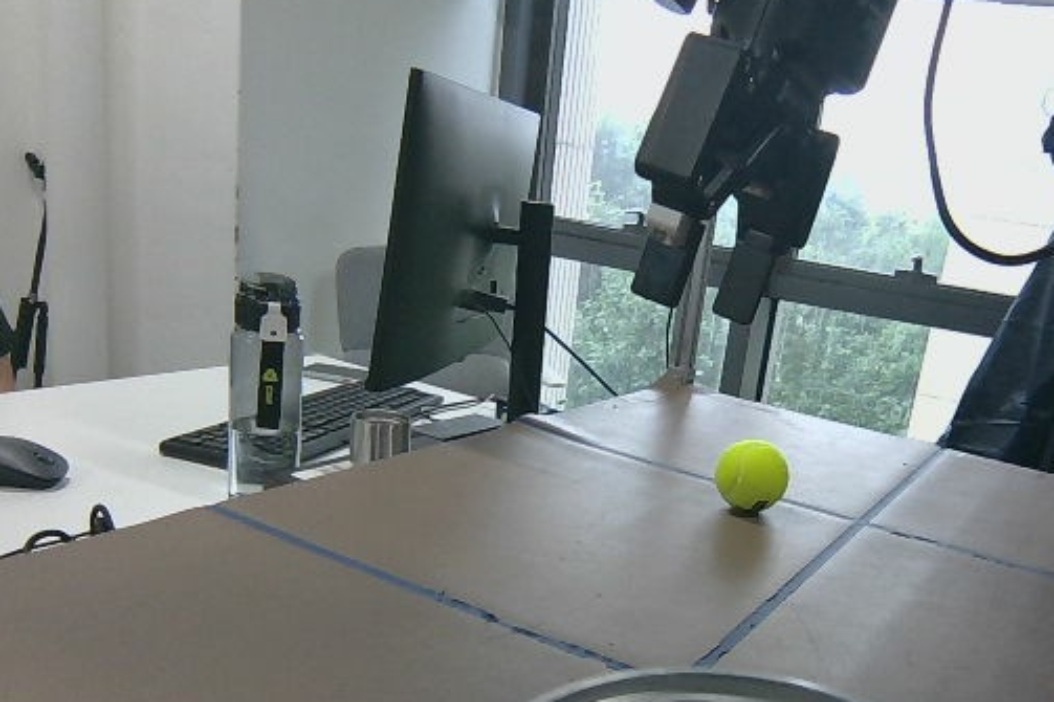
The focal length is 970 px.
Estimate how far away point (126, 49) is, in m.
2.135
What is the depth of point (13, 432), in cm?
111.1
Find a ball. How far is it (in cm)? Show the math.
Location: (749, 472)
Endpoints: (715, 476), (788, 476)
Apparent size = 788 - 715 = 73 px
Real size ≈ 6.7 cm
Depth = focal length · real size / apparent size = 970 · 6.7 / 73 = 89.0 cm
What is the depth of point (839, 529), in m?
0.902
